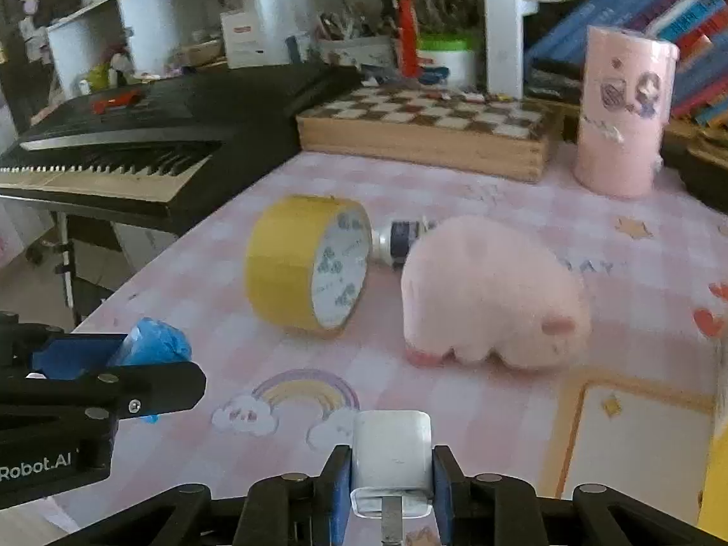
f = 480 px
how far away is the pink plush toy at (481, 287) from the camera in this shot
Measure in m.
Approximately 0.245 m.
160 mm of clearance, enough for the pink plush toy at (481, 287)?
Yes.
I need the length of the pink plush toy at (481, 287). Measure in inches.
Approximately 4.0 in.
